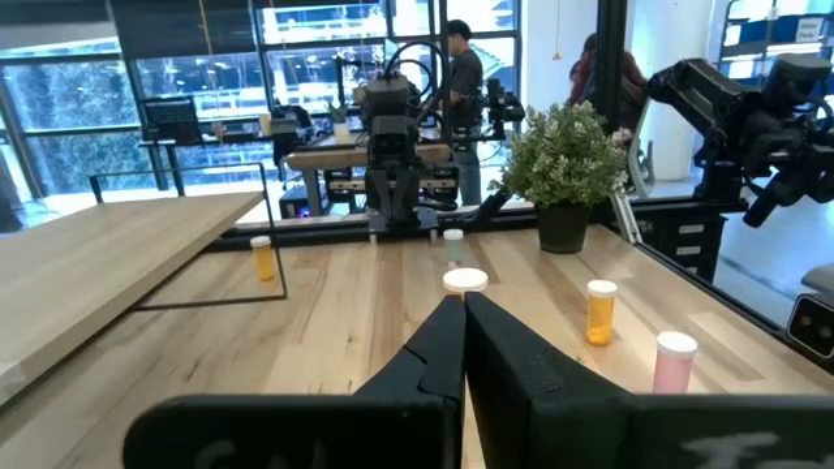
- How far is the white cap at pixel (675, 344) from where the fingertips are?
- Approximately 27.5cm.
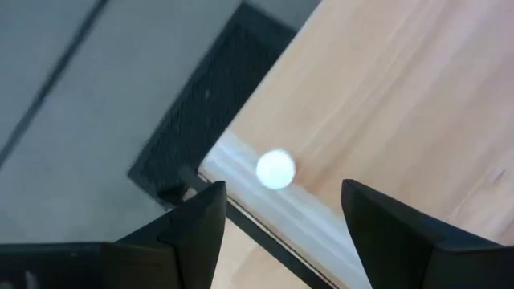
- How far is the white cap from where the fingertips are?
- Approximately 6.9cm.
